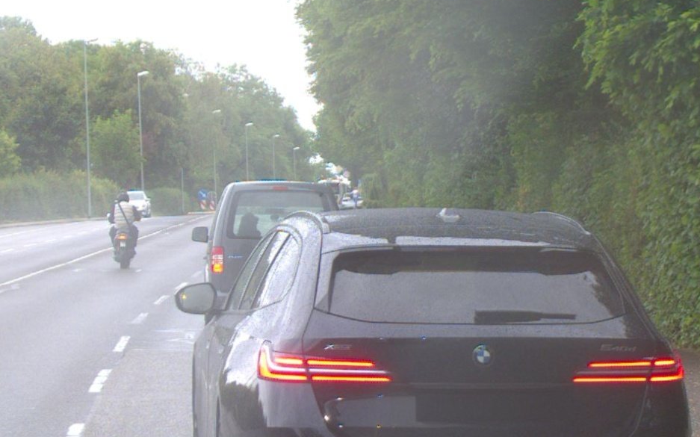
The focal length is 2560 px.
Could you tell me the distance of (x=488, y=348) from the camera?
916cm

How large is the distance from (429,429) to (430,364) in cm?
25

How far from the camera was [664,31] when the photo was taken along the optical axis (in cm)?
2265

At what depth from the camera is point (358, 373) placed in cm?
914

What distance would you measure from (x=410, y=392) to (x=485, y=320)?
1.23 ft

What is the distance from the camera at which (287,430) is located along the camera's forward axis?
9.16 metres

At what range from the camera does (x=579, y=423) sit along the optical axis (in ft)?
30.1

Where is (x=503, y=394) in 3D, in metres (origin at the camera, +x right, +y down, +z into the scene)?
(0.55, 0.62, 9.15)

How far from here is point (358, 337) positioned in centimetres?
918

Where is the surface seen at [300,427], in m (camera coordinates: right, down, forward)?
(-0.18, 0.75, 9.18)

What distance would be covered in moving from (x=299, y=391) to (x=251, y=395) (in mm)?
173

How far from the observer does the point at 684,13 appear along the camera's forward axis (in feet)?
73.4

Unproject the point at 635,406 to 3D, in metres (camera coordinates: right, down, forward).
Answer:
(1.02, 0.67, 9.21)

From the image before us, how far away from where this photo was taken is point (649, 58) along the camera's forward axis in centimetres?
2350

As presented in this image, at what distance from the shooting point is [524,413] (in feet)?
30.2
